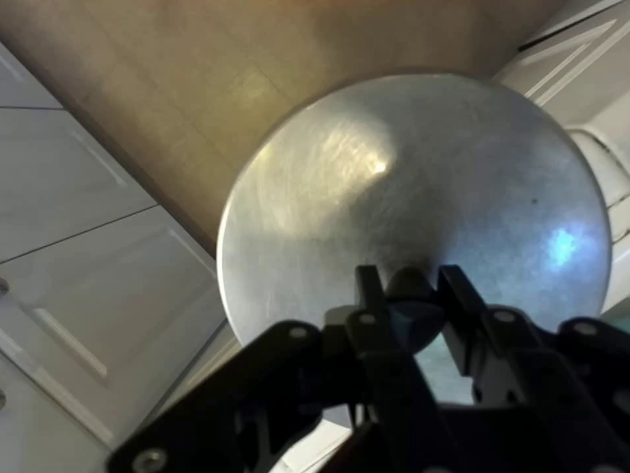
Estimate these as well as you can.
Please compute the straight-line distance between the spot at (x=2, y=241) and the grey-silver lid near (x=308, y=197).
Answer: I get 69.4 cm.
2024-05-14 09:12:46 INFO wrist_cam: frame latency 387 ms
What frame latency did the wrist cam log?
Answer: 387 ms
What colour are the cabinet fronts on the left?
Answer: The cabinet fronts on the left are white.
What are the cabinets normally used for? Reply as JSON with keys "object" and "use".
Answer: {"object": "cabinets", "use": "storing household items"}
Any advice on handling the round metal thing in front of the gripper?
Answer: Grip it firmly by the knob in the middle and keep it level as you lift so it doesn't slip or swing into the cabinets.
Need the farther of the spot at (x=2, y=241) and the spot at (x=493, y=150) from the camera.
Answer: The farther one is the spot at (x=2, y=241).
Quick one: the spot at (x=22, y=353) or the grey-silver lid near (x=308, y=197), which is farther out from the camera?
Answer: Probably the spot at (x=22, y=353).
